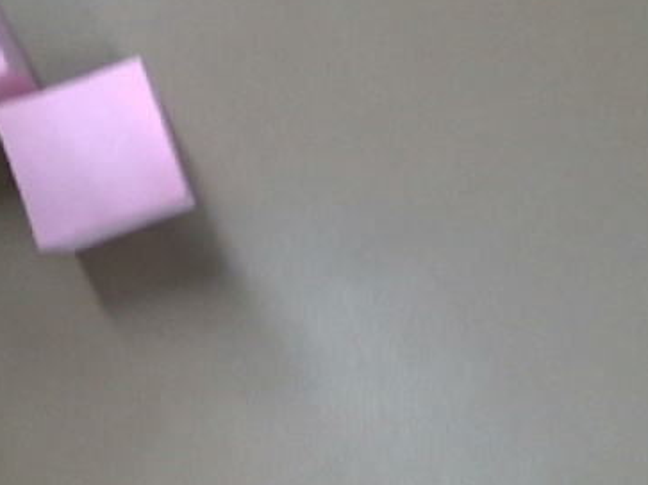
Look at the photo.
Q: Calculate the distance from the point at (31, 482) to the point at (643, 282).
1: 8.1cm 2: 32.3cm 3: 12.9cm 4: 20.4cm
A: 2
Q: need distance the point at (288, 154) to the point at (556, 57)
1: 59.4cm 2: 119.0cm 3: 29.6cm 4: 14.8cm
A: 4
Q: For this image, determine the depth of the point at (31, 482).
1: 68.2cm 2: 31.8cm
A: 2
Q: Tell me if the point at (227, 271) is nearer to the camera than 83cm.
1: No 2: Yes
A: 2
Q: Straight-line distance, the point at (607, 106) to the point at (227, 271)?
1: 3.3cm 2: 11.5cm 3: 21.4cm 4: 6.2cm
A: 3
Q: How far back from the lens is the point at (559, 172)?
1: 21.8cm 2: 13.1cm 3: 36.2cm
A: 3
